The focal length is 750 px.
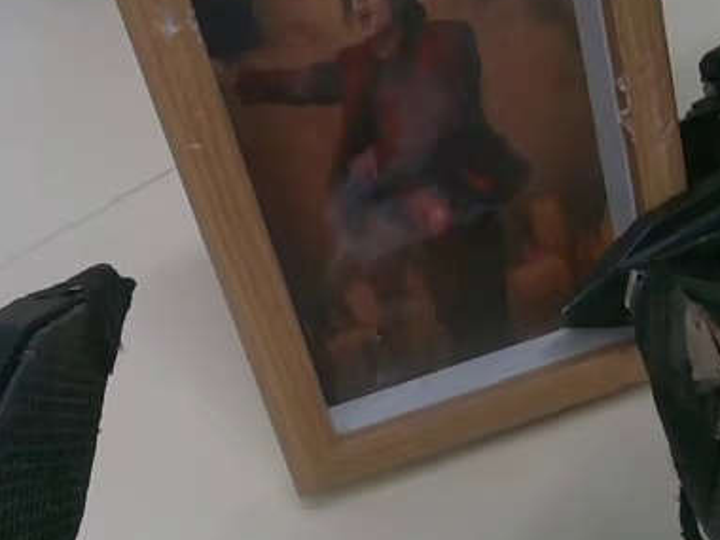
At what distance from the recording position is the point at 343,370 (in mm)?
193

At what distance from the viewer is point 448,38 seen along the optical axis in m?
0.167

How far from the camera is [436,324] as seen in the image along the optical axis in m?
0.194

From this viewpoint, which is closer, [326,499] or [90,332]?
[90,332]

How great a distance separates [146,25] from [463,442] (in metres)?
0.134

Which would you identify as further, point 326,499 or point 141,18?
point 326,499

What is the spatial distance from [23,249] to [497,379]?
0.666ft

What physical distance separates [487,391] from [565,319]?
2.7cm

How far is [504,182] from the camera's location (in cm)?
18.3

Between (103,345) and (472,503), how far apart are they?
12.9cm

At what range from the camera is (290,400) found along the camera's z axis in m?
0.183

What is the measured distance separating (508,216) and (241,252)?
0.219ft

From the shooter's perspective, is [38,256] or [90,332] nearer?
[90,332]

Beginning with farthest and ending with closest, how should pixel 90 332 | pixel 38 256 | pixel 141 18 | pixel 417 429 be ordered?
pixel 38 256 → pixel 417 429 → pixel 141 18 → pixel 90 332

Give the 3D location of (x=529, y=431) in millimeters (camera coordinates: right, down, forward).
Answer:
(46, 44, 208)

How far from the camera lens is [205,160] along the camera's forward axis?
157 mm

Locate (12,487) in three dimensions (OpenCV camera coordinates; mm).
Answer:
(-32, 20, 67)

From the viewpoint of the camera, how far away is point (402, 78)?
16.8 centimetres

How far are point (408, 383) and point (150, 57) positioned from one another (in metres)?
0.104

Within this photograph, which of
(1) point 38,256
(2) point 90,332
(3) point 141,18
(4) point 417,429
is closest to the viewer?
(2) point 90,332

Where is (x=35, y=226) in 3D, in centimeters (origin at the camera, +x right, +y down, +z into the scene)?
(-13.6, -1.8, 30.5)

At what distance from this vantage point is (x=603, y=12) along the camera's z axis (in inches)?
6.65

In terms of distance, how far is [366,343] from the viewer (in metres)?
0.192
